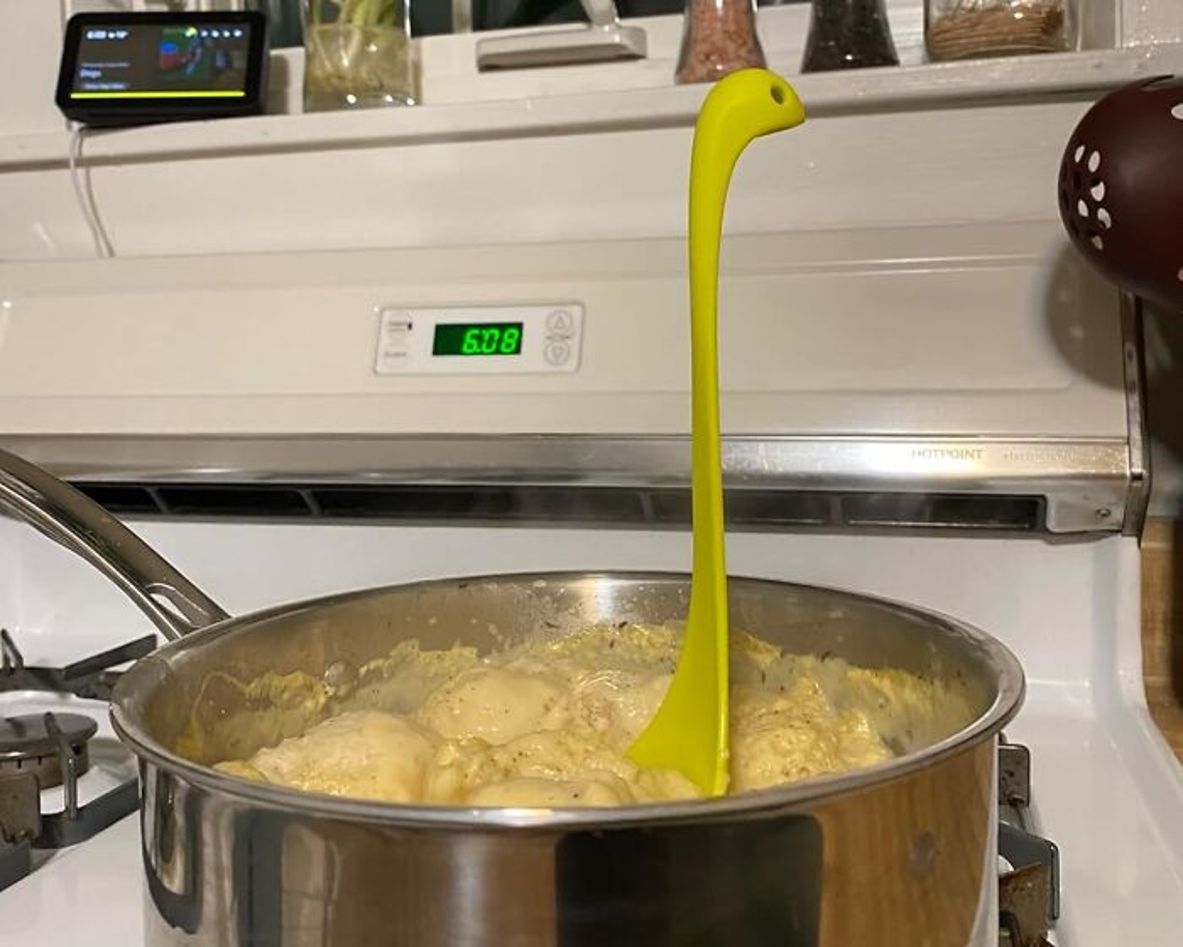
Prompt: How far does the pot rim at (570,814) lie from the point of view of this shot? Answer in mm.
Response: Approximately 481mm

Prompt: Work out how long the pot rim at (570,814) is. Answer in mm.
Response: Approximately 230mm

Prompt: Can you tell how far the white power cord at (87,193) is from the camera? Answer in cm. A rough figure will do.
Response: Approximately 98cm

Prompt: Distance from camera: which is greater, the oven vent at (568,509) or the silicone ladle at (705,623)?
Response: The oven vent

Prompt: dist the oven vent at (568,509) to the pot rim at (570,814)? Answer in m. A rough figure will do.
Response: Approximately 0.38m

